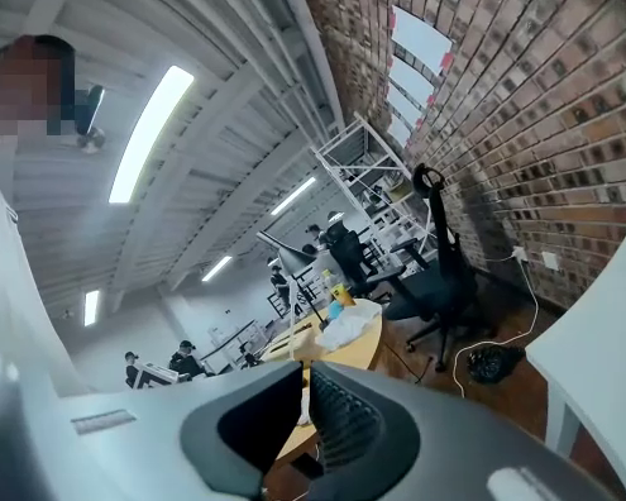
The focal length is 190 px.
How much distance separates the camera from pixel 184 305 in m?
4.27

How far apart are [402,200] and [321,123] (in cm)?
175.8

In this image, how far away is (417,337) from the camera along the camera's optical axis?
1.29 m

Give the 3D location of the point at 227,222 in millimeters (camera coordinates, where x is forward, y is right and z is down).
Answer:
(3774, -1790, -617)

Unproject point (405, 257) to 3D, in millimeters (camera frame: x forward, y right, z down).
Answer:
(1880, 958, 61)

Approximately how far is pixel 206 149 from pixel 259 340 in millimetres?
3906

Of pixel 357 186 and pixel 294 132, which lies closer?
pixel 357 186

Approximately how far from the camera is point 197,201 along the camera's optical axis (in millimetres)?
3083

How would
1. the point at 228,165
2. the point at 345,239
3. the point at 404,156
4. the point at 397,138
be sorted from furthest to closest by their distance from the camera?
the point at 228,165, the point at 345,239, the point at 404,156, the point at 397,138

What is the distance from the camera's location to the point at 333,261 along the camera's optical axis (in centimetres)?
219.6

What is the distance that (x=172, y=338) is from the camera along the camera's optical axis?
3633 millimetres

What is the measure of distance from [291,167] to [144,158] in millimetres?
2767

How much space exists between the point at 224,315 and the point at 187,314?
1.01 meters

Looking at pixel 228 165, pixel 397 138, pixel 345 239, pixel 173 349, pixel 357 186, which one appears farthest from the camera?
pixel 173 349

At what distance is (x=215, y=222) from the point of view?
3805 mm

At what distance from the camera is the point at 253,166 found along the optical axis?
333.0cm

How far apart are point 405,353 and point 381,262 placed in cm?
224.4

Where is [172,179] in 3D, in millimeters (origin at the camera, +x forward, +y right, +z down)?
(1977, -1715, -920)

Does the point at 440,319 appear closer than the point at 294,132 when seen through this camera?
Yes

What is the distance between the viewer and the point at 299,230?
174.92 inches

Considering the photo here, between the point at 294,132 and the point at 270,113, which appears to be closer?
the point at 270,113

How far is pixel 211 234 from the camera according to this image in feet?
12.77

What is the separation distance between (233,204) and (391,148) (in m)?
3.05
